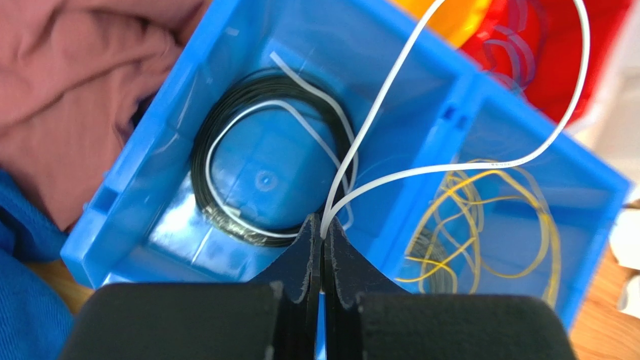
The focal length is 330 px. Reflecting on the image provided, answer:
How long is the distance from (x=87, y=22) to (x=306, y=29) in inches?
5.38

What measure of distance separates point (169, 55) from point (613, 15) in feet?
1.201

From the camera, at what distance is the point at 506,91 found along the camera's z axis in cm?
21.0

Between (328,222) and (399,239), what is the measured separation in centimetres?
7.8

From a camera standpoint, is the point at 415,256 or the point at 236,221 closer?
the point at 236,221

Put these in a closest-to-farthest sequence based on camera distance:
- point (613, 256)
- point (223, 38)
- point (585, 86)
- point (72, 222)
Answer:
point (223, 38) → point (72, 222) → point (585, 86) → point (613, 256)

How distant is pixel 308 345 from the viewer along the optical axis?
0.181 ft

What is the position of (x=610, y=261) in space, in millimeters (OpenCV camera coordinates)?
(344, 97, 377)

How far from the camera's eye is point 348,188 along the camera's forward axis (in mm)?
281

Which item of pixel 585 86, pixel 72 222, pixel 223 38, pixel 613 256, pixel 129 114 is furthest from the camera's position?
pixel 613 256

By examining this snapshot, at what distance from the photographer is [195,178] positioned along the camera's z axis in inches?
10.25

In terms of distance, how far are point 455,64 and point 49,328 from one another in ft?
1.033

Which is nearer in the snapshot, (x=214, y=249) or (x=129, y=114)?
(x=129, y=114)

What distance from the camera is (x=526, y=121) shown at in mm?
216

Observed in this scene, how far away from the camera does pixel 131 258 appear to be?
0.234 metres

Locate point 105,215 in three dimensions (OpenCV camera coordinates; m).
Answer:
(-0.103, 0.017, 0.158)

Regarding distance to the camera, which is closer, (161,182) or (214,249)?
(161,182)

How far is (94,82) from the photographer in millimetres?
202

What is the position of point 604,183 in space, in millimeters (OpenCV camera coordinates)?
(208, 3, 233)

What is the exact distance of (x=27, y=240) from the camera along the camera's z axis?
0.217 meters

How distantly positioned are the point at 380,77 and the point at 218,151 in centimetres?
14.3

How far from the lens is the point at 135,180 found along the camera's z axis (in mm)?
166

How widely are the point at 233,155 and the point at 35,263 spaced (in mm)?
163
